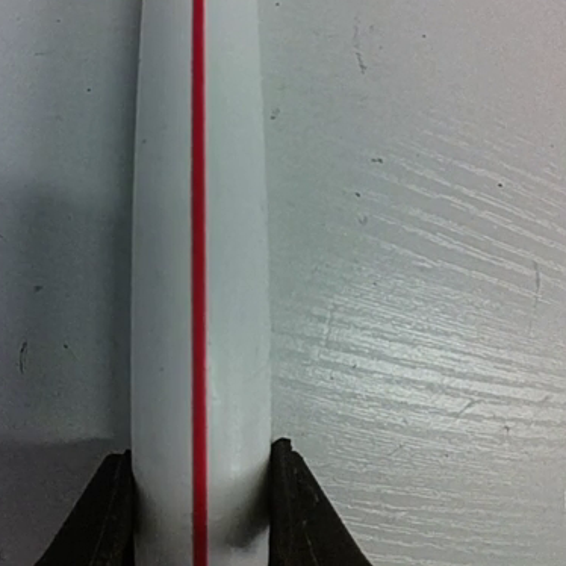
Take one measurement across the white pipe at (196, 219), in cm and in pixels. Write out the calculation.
True size: about 2.6 cm
Edge pixels: (133, 219), (265, 219)
Size in pixels = 265 - 133 = 132 px
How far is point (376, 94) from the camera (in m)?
0.115
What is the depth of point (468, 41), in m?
0.119
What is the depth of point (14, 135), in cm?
11.4
